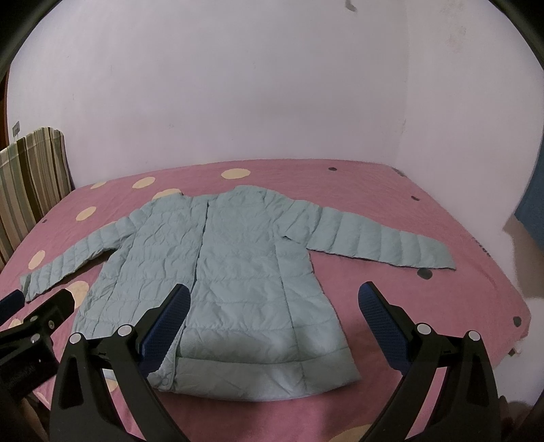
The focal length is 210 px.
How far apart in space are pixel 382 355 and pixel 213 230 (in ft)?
1.336

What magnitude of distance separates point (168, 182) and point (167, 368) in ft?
2.274

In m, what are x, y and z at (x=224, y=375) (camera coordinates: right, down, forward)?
(-0.060, 0.181, 0.202)

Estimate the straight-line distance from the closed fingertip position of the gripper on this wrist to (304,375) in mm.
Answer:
167

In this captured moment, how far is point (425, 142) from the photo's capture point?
669 mm

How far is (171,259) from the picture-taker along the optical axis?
370 mm

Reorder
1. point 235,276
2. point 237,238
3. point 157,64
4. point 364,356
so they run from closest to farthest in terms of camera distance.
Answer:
point 364,356 < point 235,276 < point 237,238 < point 157,64

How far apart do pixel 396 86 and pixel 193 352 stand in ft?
3.799

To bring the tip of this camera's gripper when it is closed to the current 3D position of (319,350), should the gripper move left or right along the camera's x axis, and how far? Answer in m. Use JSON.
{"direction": "right", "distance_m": 0.059}

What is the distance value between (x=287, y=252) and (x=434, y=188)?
71.0 cm

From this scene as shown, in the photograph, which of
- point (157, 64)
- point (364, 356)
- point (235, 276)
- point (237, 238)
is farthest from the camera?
point (157, 64)

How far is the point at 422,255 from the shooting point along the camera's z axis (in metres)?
0.373

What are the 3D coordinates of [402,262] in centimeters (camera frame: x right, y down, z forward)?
(26.3, 7.4, 36.5)

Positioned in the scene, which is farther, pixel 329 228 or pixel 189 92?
pixel 189 92

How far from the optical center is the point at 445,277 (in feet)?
1.062

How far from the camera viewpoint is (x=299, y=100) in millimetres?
741

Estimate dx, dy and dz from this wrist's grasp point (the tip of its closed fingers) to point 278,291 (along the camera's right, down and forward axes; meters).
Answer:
(0.006, 0.067, 0.192)

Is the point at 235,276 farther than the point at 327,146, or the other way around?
the point at 327,146

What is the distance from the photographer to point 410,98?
688mm

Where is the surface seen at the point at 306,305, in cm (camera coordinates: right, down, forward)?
(5.0, 12.0, 29.7)

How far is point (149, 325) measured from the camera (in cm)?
6.7

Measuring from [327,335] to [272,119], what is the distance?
80.0 cm

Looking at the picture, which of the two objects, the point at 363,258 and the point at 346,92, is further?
the point at 346,92

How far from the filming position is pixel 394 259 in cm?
37.4

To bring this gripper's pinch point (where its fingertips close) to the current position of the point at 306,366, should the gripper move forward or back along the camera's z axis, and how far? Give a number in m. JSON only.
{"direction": "forward", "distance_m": 0.085}

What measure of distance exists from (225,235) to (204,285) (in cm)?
14.2

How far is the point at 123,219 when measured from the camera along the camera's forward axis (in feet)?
1.606
